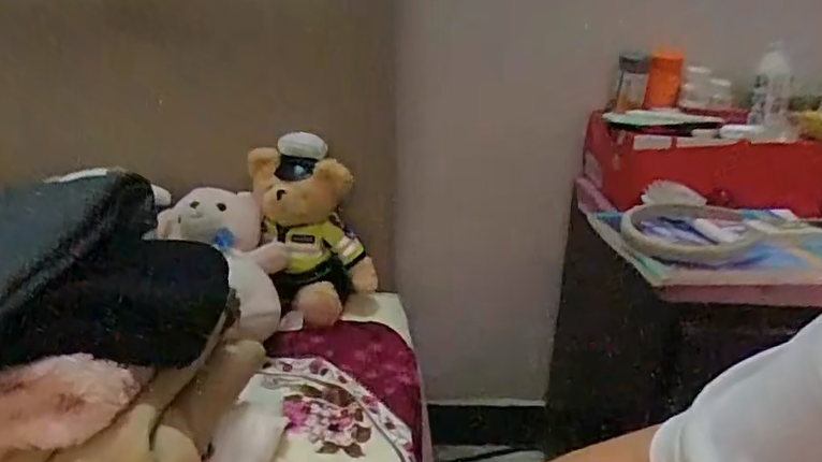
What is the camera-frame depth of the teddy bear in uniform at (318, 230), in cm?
92.7
